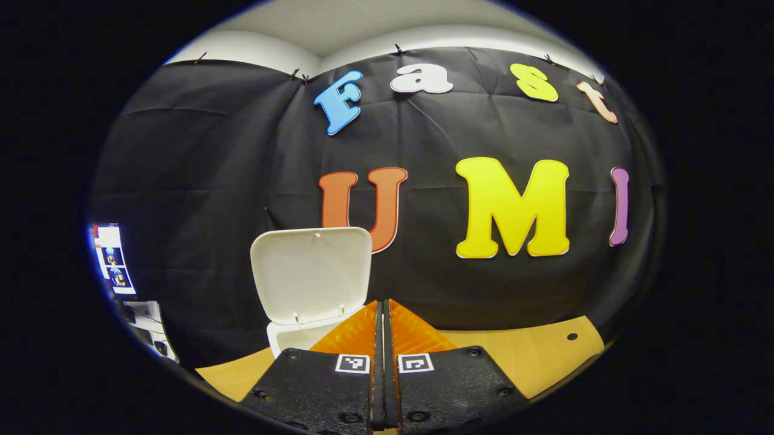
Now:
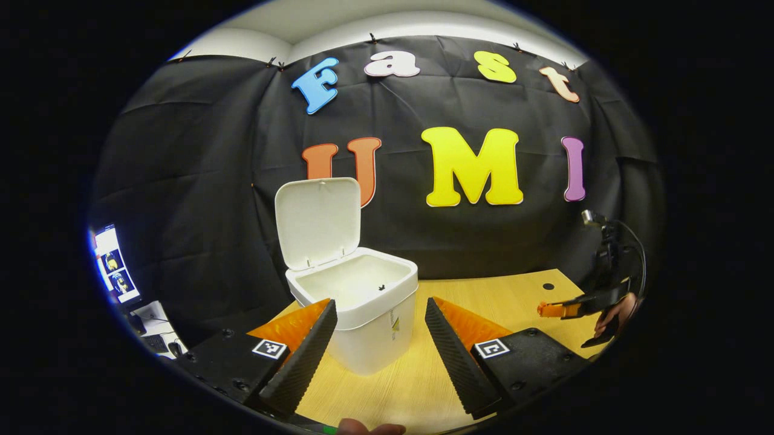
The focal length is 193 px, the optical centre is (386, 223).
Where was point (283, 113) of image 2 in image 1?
[304, 132]
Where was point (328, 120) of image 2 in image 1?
[349, 143]
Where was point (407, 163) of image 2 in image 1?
[436, 201]
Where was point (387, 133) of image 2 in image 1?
[415, 163]
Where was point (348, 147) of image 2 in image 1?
[369, 178]
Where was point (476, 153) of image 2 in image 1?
[521, 192]
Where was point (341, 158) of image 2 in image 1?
[360, 190]
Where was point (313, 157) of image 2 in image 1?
[330, 186]
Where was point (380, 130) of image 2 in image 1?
[407, 158]
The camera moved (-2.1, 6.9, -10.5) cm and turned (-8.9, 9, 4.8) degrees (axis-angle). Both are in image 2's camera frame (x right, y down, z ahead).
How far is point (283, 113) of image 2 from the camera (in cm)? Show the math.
In image 1: (304, 132)
Lens distortion: too large to triangulate
Depth by eye ≈ 64.8 cm
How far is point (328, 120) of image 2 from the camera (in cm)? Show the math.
In image 1: (349, 143)
Lens distortion: too large to triangulate
Depth by eye ≈ 63.9 cm
